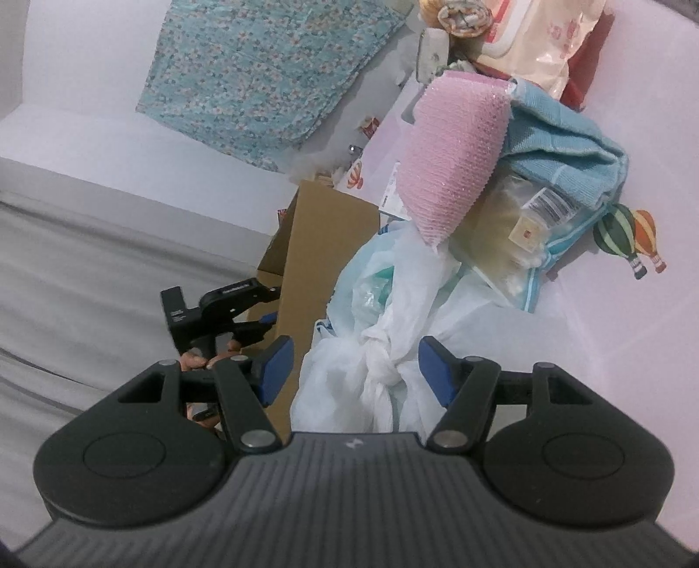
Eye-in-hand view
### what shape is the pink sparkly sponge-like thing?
it's roughly a rectangle with rounded corners.

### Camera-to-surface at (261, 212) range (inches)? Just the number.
71.8

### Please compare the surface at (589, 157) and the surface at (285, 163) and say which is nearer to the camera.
surface at (589, 157)

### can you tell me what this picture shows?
a black gripper with blue finger pads is in front of a knotted white plastic bag, with a pink scrubber, cloths, packets and a cardboard box around it, and another gripper held in someone's hand off to the left.

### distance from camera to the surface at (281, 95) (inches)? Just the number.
56.0

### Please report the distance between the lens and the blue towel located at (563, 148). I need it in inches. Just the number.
5.9

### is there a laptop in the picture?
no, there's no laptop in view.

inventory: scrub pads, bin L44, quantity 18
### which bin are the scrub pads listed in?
bin L44

